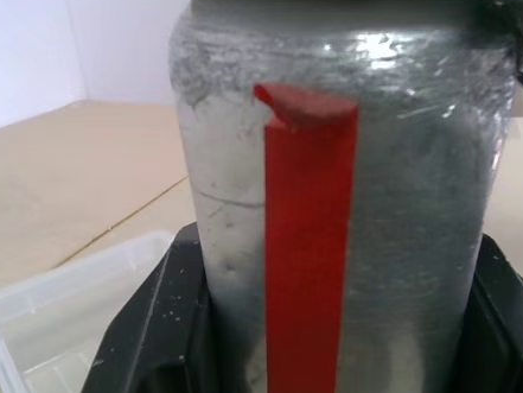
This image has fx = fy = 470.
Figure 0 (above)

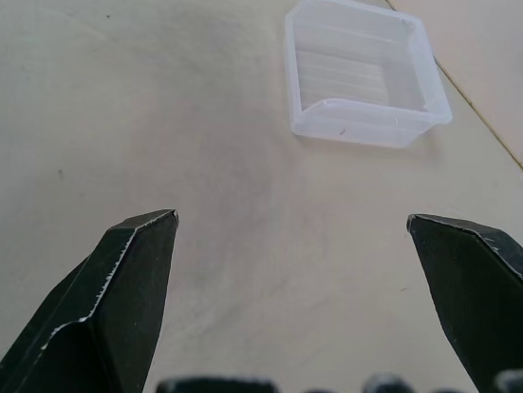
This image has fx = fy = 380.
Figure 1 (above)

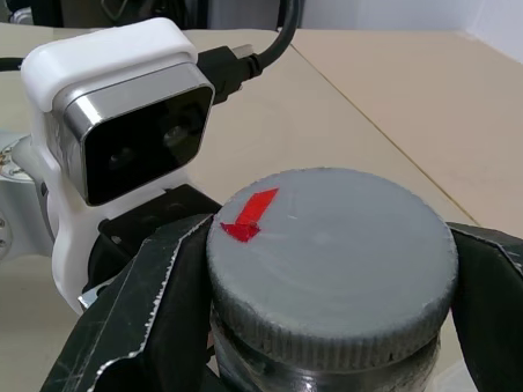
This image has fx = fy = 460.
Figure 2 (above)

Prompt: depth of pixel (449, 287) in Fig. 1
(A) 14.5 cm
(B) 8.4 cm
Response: B

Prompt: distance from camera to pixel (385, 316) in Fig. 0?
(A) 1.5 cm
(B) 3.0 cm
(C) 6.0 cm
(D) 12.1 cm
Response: C

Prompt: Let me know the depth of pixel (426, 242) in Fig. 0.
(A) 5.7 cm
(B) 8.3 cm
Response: A

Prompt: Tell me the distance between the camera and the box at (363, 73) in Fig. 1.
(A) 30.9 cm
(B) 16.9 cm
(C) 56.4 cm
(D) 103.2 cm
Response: A

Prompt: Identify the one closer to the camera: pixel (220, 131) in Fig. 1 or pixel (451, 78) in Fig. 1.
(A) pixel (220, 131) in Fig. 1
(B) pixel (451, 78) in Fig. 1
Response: A

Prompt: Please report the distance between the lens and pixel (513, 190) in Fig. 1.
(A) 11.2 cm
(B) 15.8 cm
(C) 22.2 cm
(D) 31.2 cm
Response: D

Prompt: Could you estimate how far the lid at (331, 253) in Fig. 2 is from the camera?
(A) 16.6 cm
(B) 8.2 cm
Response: B

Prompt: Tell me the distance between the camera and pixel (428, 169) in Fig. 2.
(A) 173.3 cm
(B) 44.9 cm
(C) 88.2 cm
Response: B

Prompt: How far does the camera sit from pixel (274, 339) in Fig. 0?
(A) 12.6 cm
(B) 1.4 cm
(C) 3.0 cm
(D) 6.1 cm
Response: D

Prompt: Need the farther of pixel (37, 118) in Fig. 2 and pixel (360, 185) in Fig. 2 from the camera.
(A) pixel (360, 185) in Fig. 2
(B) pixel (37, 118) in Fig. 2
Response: B

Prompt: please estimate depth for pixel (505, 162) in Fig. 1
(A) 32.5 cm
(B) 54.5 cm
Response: A

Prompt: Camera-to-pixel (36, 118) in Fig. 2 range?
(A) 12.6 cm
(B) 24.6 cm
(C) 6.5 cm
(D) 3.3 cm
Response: A

